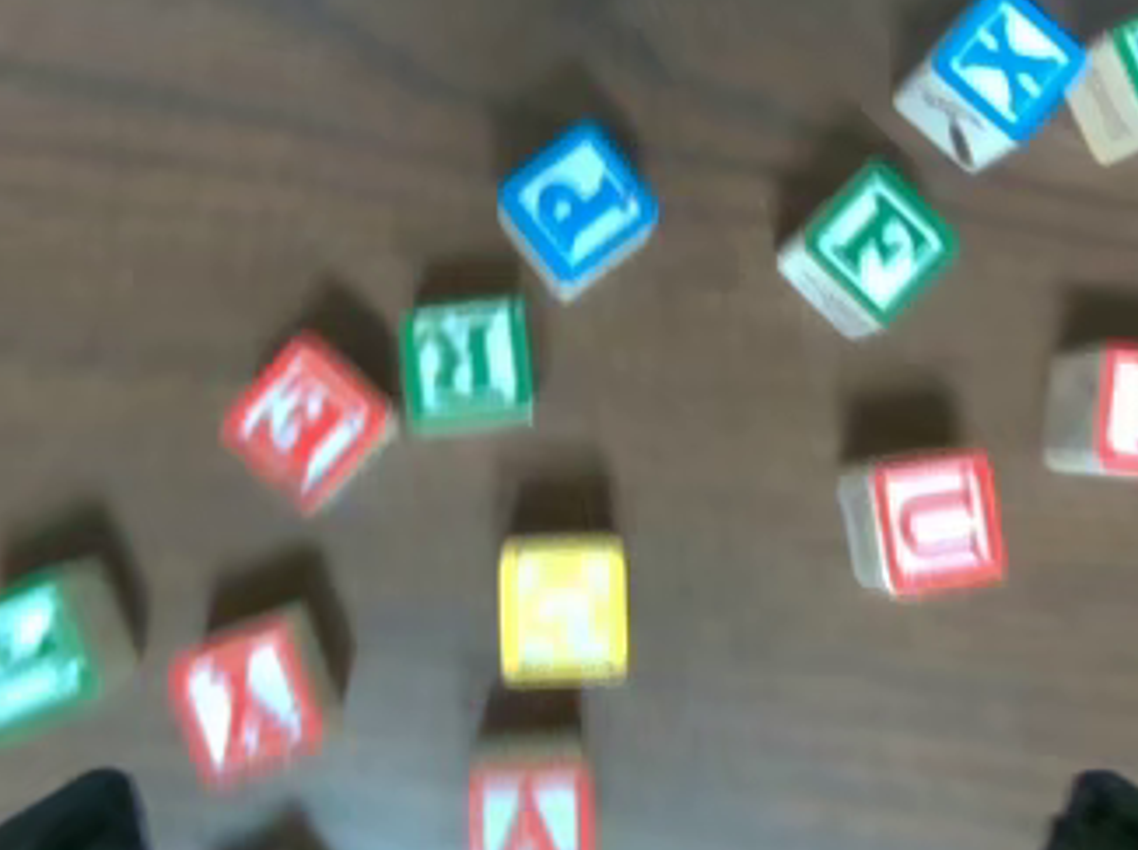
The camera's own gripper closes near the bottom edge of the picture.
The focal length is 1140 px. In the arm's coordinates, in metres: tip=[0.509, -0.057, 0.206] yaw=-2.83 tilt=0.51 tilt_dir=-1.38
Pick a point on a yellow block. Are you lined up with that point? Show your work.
Yellow block: at (561, 578)
Spot straight below the gripper: (532, 613)
Error right in the image ≈ 0.007 m
Error up in the image ≈ 0.009 m
Image right, in the arm's axes = (cos(yaw), sin(yaw)) = (cos(-2.83), sin(-2.83)) = (-0.952, -0.307)
Image up, in the arm's axes = (-sin(yaw), cos(yaw)) = (0.307, -0.952)
Move = error right × image right + error up × image up = 0.007 × (-0.952, -0.307) + 0.009 × (0.307, -0.952) = (-0.004, -0.011) m
New position = tip + move = (0.509, -0.057) + (-0.004, -0.011) = (0.505, -0.068) m
Distance to move = √((-0.004)² + (-0.011)²) = 0.012 m
Lined up (within 0.02 m)? 0.012 < 0.02, so yes
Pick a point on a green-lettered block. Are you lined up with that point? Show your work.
Green-lettered block: at (467, 358)
Spot straight below the gripper: (532, 613)
Error right in the image ≈ -0.016 m
Error up in the image ≈ 0.062 m
Image right, in the arm's axes = (cos(yaw), sin(yaw)) = (cos(-2.83), sin(-2.83)) = (-0.952, -0.307)
Image up, in the arm's axes = (-sin(yaw), cos(yaw)) = (0.307, -0.952)
Move = error right × image right + error up × image up = -0.016 × (-0.952, -0.307) + 0.062 × (0.307, -0.952) = (0.034, -0.054) m
New position = tip + move = (0.509, -0.057) + (0.034, -0.054) = (0.543, -0.111) m
Distance to move = √(0.034² + (-0.054)²) = 0.064 m
Lined up (within 0.02 m)? 0.064 ≥ 0.02, so no
